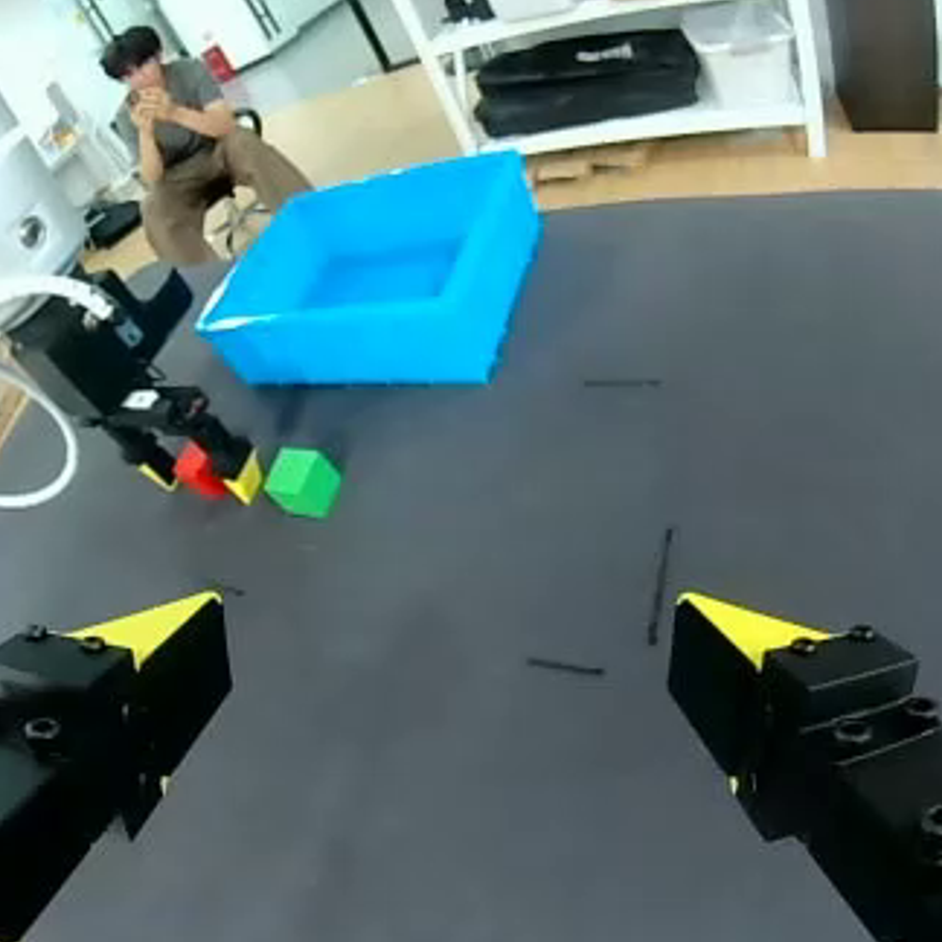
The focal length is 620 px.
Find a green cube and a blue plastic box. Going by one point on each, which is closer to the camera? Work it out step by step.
Green cube: pixel (306, 484), depth ~ 35.3 cm
Blue plastic box: pixel (382, 280), depth ~ 50.4 cm
Comparison: 35.3 < 50.4
Closer: green cube
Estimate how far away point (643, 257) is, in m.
0.409
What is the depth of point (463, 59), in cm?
189.3
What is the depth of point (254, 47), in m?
3.600
